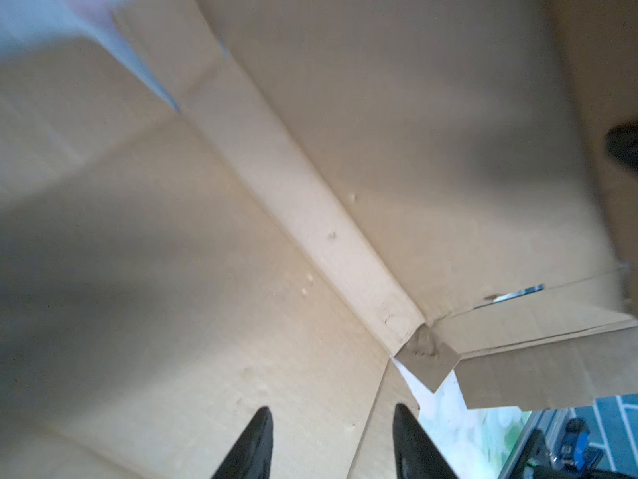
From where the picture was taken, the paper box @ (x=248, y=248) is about 21 centimeters away.
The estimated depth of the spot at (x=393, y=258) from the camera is 25 centimeters.
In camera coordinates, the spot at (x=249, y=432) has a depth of 8 centimeters.
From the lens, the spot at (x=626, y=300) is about 18 centimeters away.
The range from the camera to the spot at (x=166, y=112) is 20 centimeters.
